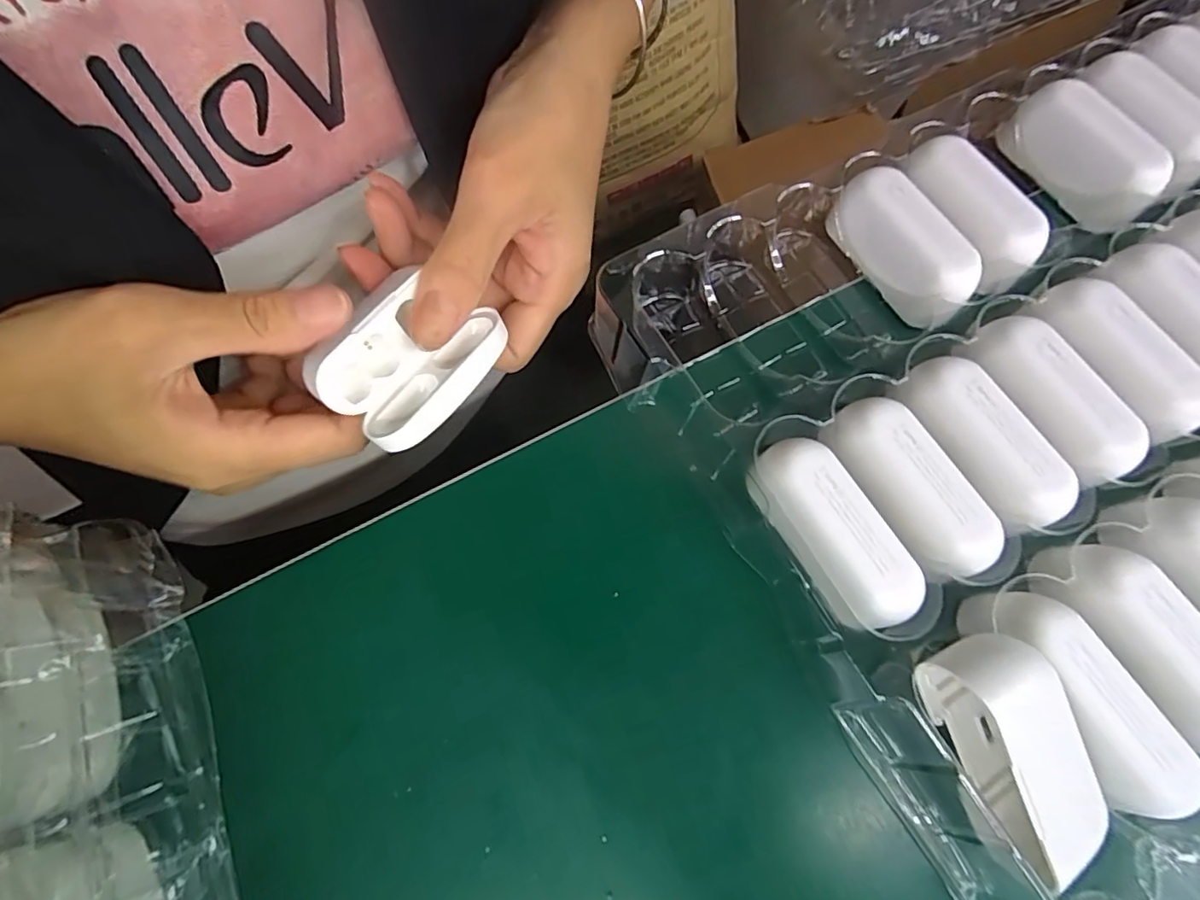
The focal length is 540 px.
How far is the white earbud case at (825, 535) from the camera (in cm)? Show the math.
Edge pixels: (771, 445), (903, 623)
Real size ≈ 7.1 cm
Size in pixels = √((903 - 771)² + (623 - 445)²) = 222 px
Distance = focal length × real size / size in pixels = 540 × 7.1 / 222 = 17.3 cm
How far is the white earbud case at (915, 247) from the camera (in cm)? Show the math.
Edge pixels: (847, 182), (960, 308)
Real size ≈ 6.4 cm
Size in pixels = √((960 - 847)² + (308 - 182)²) = 169 px
Distance = focal length × real size / size in pixels = 540 × 6.4 / 169 = 20.4 cm
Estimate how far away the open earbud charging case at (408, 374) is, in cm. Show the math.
Edge pixels: (364, 434), (491, 308)
Real size ≈ 6.5 cm
Size in pixels = √((491 - 364)² + (434 - 308)²) = 179 px
Distance = focal length × real size / size in pixels = 540 × 6.5 / 179 = 19.6 cm
